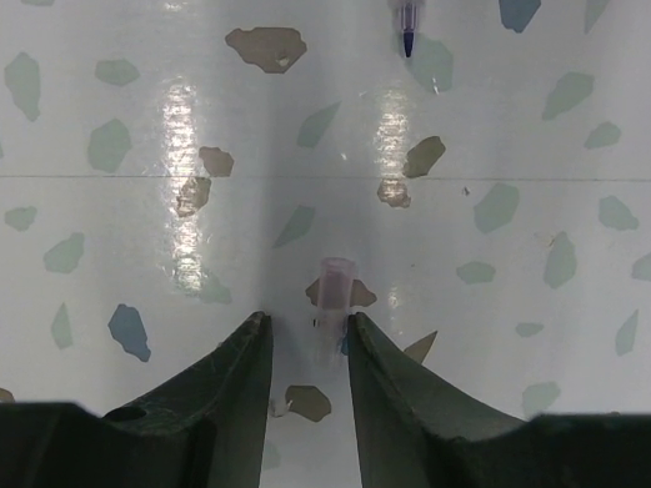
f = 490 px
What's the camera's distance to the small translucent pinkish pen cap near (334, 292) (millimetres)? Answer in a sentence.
In this image, the depth of the small translucent pinkish pen cap near (334, 292) is roughly 150 mm.
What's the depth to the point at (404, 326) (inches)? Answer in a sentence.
Relative to the camera, the point at (404, 326) sits at a depth of 6.0 in.
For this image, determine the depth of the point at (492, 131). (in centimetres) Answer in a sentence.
From where the picture was taken, the point at (492, 131) is about 14.1 cm away.
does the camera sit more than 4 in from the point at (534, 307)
Yes.
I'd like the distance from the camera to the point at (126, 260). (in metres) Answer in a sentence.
Relative to the camera, the point at (126, 260) sits at a depth of 0.146 m.
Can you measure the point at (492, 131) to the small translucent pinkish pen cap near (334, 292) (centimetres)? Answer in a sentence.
From the point at (492, 131) to the small translucent pinkish pen cap near (334, 292) it is 6.5 cm.
